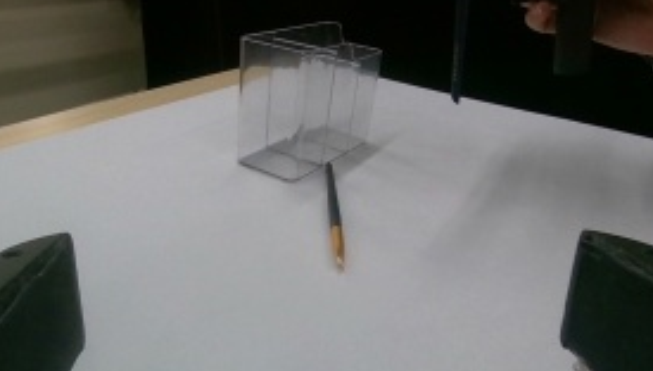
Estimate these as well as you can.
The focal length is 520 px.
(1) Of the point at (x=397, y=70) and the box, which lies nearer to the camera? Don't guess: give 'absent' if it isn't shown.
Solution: The box, by the look of it.
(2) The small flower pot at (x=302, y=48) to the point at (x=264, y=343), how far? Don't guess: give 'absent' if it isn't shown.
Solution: absent
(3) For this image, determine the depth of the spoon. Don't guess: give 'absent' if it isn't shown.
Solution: absent
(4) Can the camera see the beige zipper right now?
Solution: No
